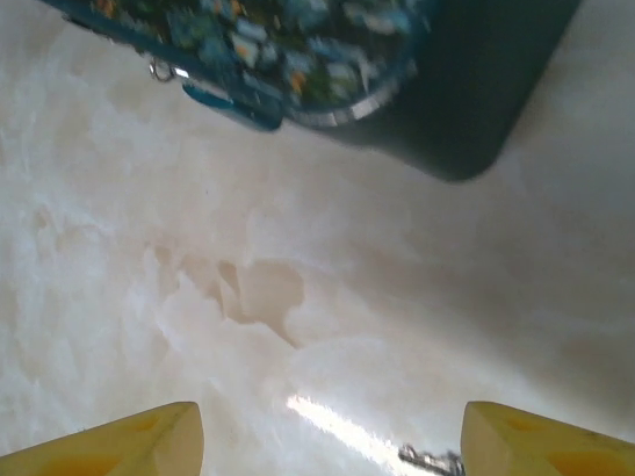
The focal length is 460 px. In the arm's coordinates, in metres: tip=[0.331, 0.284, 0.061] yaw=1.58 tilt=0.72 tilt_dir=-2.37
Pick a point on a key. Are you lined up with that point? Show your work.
Key: pixel (434, 462)
Spot straight below the gripper: (417, 376)
Gap right in the picture ≈ 0.005 m
Gap up in the picture ≈ -0.025 m
Picture right, in the arm's axes = (cos(yaw), sin(yaw)) = (cos(1.58), sin(1.58)) = (-0.009, 1.000)
Picture up, in the arm's axes = (-sin(yaw), cos(yaw)) = (-1.000, -0.009)
Move = gap right × picture right + gap up × picture up = 0.005 × (-0.009, 1.000) + (-0.025) × (-1.000, -0.009) = (0.025, 0.005) m
Target = tip + move = (0.331, 0.284) + (0.025, 0.005) = (0.356, 0.289) m
Distance to move = √(0.025² + 0.005²) = 0.025 m
Lined up (within 0.02 m)? 0.025 ≥ 0.02, so no
